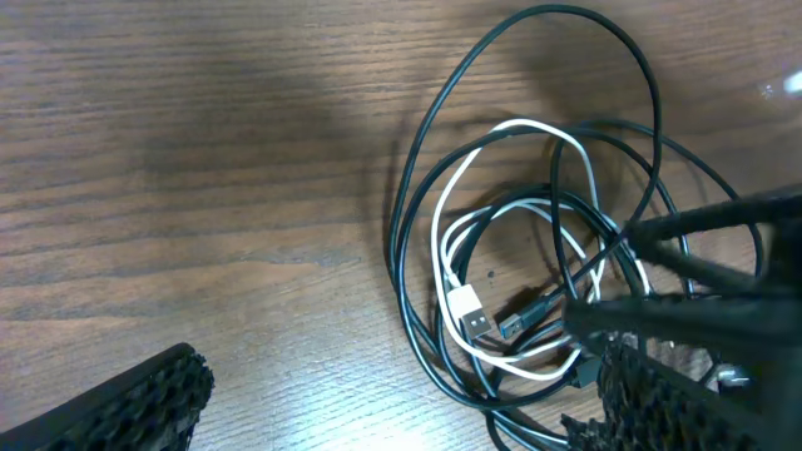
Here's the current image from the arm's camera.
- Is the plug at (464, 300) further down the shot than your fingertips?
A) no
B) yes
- A)
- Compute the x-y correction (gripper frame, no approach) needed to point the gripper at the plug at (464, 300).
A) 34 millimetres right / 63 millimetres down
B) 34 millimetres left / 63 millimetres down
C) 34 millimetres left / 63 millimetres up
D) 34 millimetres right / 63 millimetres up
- A)
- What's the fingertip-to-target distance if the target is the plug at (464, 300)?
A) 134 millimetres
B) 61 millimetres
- A)
